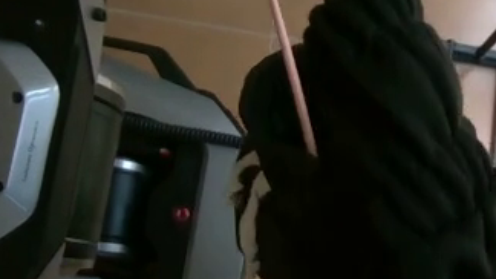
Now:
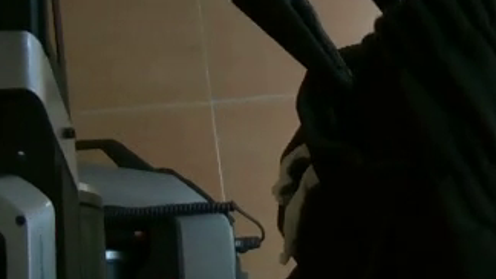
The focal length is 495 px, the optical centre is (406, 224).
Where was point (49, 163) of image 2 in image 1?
[68, 42]
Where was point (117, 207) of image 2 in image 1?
[146, 118]
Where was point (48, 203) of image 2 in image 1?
[54, 86]
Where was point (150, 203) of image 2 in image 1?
[183, 122]
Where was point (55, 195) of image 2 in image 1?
[65, 79]
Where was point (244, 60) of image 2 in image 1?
[315, 1]
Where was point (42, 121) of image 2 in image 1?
out of view
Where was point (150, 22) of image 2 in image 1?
out of view
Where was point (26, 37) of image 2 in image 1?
out of view
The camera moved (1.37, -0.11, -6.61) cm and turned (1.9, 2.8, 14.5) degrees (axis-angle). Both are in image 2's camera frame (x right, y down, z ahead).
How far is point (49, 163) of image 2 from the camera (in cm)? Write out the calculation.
Same point in image 1: (68, 42)
Lens distortion: too large to triangulate
Depth by eye ≈ 40.4 cm
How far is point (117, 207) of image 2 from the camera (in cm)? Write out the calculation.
Same point in image 1: (146, 118)
Lens distortion: too large to triangulate
Depth by eye ≈ 89.9 cm
